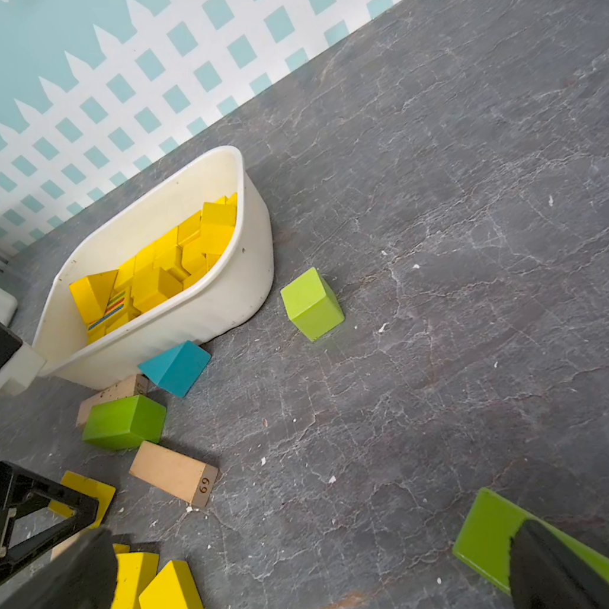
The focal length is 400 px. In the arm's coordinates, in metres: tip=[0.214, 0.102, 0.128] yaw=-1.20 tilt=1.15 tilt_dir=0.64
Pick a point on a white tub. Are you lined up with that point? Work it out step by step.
White tub: pixel (228, 294)
Where the gripper would land if it went straight down: (444, 596)
Gap right in the picture ~ -0.115 m
Gap up in the picture ~ 0.180 m
Picture right, in the arm's axes = (cos(yaw), sin(yaw)) = (cos(-1.20), sin(-1.20)) = (0.362, -0.932)
Picture up, in the arm's axes = (-sin(yaw), cos(yaw)) = (0.932, 0.362)
Move = gap right * picture right + gap up * picture up = -0.115 * (0.362, -0.932) + 0.180 * (0.932, 0.362) = (0.126, 0.172) m
Goal = tip + move = (0.214, 0.102) + (0.126, 0.172) = (0.340, 0.274) m
Distance to move = sqrt(0.126**2 + 0.172**2) = 0.213 m
Lined up (within 0.02 m)? 0.213 >= 0.02, so no
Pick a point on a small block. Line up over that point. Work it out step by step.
Small block: pixel (169, 470)
Where the gripper would land if it went straight down: (444, 596)
Gap right in the picture ~ -0.175 m
Gap up in the picture ~ 0.074 m
Picture right, in the arm's axes = (cos(yaw), sin(yaw)) = (cos(-1.20), sin(-1.20)) = (0.362, -0.932)
Picture up, in the arm's axes = (-sin(yaw), cos(yaw)) = (0.932, 0.362)
Move = gap right * picture right + gap up * picture up = -0.175 * (0.362, -0.932) + 0.074 * (0.932, 0.362) = (0.006, 0.190) m
Goal = tip + move = (0.214, 0.102) + (0.006, 0.190) = (0.220, 0.292) m
Distance to move = sqrt(0.006**2 + 0.190**2) = 0.190 m
Lined up before the move (within 0.02 m)? 0.190 >= 0.02, so no
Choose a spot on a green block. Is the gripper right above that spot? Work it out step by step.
Green block: pixel (307, 294)
Where the gripper would land if it went straight down: (444, 596)
Gap right in the picture ~ -0.053 m
Gap up in the picture ~ 0.163 m
Picture right, in the arm's axes = (cos(yaw), sin(yaw)) = (cos(-1.20), sin(-1.20)) = (0.362, -0.932)
Picture up, in the arm's axes = (-sin(yaw), cos(yaw)) = (0.932, 0.362)
Move = gap right * picture right + gap up * picture up = -0.053 * (0.362, -0.932) + 0.163 * (0.932, 0.362) = (0.133, 0.108) m
Goal = tip + move = (0.214, 0.102) + (0.133, 0.108) = (0.347, 0.210) m
Distance to move = sqrt(0.133**2 + 0.108**2) = 0.171 m
Lined up (within 0.02 m)? 0.171 >= 0.02, so no
